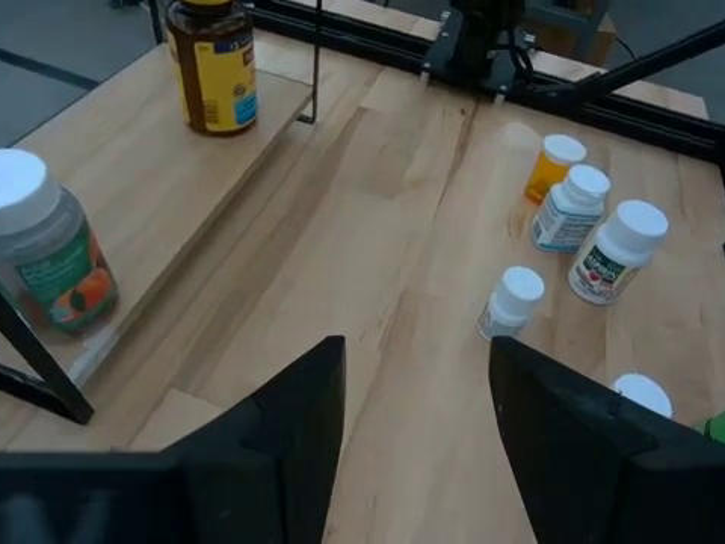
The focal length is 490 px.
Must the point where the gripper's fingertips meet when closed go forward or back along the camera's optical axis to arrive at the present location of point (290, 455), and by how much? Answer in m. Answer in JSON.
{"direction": "back", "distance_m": 0.048}

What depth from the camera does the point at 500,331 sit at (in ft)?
1.343

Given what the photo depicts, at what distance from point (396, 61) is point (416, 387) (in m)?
0.509

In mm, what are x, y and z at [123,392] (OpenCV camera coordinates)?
(-175, 88, 362)

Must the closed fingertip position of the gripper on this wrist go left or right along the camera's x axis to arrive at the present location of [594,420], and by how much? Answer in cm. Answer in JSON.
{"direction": "right", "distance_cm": 1.9}

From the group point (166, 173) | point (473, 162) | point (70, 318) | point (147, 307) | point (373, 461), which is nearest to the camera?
point (70, 318)

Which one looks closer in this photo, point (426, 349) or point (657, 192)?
point (426, 349)

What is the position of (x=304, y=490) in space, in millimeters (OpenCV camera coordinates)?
(-8, 31, 69)

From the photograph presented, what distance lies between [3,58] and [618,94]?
2.692 metres

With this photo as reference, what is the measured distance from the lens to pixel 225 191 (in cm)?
44.1

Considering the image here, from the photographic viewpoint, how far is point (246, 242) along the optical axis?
46.6 cm

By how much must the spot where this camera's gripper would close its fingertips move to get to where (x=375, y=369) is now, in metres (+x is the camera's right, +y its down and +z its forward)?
(-0.003, 0.059, 0.288)

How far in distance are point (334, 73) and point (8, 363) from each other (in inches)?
20.91

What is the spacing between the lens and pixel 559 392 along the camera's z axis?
77 mm

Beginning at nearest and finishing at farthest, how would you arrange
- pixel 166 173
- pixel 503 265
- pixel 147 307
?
pixel 147 307
pixel 166 173
pixel 503 265

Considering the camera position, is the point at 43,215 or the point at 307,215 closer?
the point at 43,215

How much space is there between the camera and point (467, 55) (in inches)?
26.13

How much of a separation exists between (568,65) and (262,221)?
60.5cm

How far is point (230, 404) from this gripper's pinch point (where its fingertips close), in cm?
29.0

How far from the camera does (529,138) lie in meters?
0.643

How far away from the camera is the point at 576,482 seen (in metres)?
0.070

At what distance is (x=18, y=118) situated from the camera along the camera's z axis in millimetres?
2058

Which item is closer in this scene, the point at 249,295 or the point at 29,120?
the point at 249,295

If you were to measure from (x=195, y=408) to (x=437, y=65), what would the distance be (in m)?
0.553

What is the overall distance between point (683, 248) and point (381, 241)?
0.349 m

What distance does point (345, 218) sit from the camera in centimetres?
50.3

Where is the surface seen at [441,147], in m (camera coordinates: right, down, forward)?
(0.098, -0.154, 0.603)
